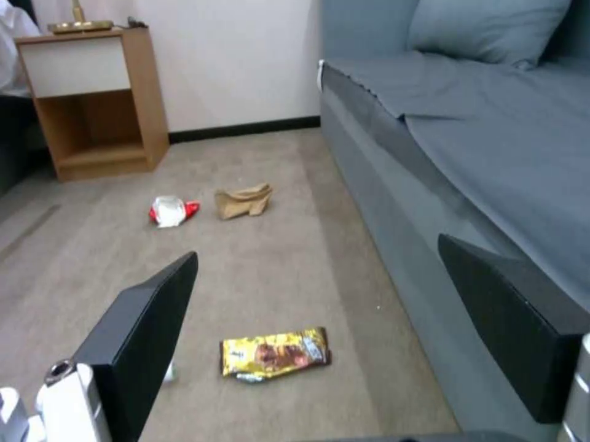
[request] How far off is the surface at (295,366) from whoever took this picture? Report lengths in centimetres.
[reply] I'd estimate 54.2 cm.
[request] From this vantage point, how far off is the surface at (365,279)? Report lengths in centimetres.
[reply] Around 72.0 cm.
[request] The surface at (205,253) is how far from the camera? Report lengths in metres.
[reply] Roughly 0.844 m from the viewpoint.
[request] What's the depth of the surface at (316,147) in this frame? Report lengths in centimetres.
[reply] I'd say 144.3 cm.
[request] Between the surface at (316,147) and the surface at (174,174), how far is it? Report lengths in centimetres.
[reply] Somewhere around 64.4 cm.
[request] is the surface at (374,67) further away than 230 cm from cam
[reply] No.
